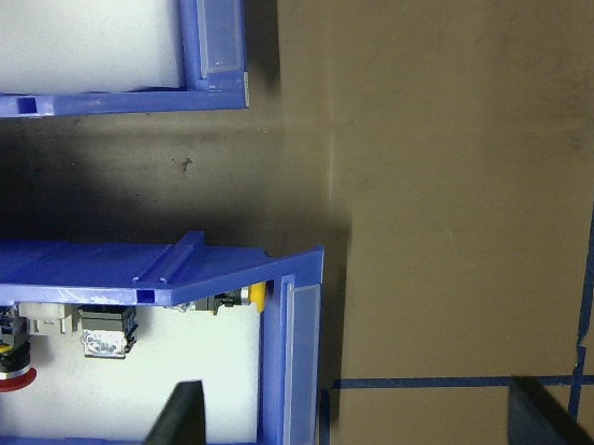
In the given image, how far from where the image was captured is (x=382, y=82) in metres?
0.402

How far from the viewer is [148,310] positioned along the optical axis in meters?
0.447

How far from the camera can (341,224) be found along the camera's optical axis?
43.3 cm

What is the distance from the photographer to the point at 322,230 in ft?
1.427

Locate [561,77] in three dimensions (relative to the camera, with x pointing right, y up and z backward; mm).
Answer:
(217, 119, -396)

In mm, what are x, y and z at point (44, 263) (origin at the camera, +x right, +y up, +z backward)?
(-179, -29, -361)

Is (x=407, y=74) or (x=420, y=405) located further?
(x=420, y=405)

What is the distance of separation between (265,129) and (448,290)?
0.216m

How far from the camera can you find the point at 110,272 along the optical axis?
0.340 metres

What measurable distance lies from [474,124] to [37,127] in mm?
365

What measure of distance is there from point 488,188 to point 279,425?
0.854 ft

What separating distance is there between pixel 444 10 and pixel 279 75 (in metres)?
0.141

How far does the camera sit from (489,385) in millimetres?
466

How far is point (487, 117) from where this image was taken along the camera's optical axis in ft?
1.333

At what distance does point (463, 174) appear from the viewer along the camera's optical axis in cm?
41.8

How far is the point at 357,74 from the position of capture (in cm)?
40.2

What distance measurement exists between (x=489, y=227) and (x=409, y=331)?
0.390ft

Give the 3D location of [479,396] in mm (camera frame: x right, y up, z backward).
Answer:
(174, -165, -469)

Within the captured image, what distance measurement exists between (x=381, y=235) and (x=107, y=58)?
0.268 meters

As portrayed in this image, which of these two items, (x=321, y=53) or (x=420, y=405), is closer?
(x=321, y=53)
